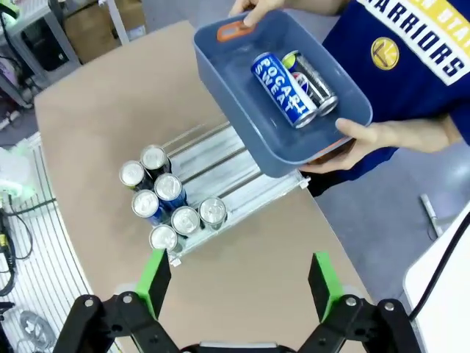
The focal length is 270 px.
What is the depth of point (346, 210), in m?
1.587
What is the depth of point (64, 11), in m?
1.432
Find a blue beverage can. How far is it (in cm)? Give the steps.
Location: (169, 187)
Endpoints: (158, 196), (182, 186)
Size in the image = √((182 − 158)² + (196 − 186)²) = 26 px
Real size ≈ 5.0 cm
Distance = focal length × real size / size in the image = 270 × 5.0 / 26 = 51.9 cm
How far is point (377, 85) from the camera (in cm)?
44.6
